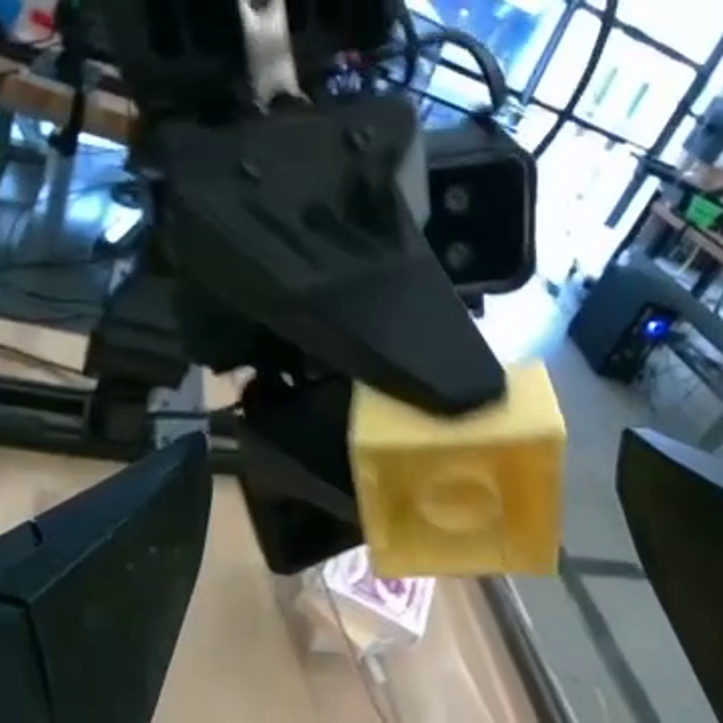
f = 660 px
Input: Estimate the distance between the camera and the yellow block. Round it.
Output: approx. 0.09 meters
